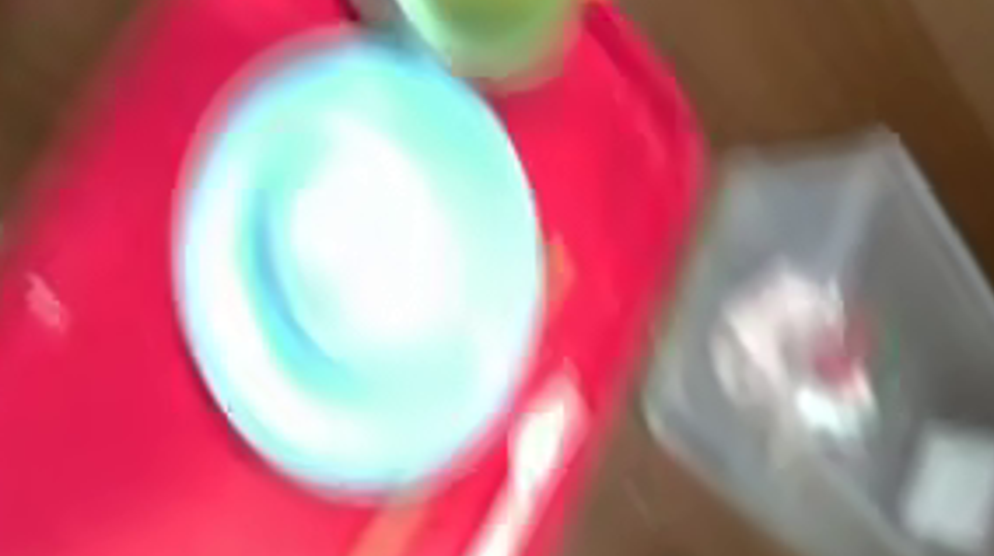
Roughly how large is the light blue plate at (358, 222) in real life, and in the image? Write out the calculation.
Real size ≈ 18.7 cm
Edges: (264, 73), (455, 455)
Size in pixels = √((455 - 264)² + (455 - 73)²) = 427 px
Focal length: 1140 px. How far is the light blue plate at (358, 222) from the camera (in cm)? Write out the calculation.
Depth = focal length × real size / size in pixels = 1140 × 18.7 / 427 = 49.9 cm
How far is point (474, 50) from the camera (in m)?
0.471
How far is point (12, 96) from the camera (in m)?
0.380
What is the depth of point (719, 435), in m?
0.661
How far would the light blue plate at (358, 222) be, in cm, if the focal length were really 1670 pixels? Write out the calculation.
Depth = focal length × real size / size in pixels = 1670 × 18.7 / 427 = 73.1 cm
